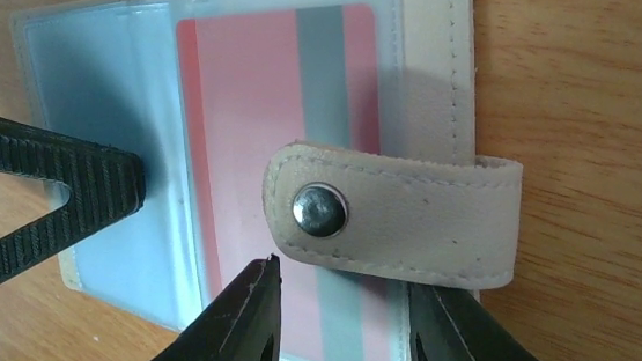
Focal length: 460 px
**Question:** Discarding the one that sits lower in the picture, which of the snap strap near 397,215 or the red card near 246,127 is kept?
**Answer:** The red card.

**Question:** Of the red card near 246,127 or the snap strap near 397,215, which would a right-moving sweep hit last?
**Answer:** The snap strap.

**Question:** Discarding the one that sits higher in the picture, which of the red card near 246,127 or the snap strap near 397,215 is kept?
**Answer:** The snap strap.

**Question:** To line the snap strap near 397,215 up horizontally with the red card near 246,127 in the image, which way should it not slide, right or left?
**Answer:** Right.

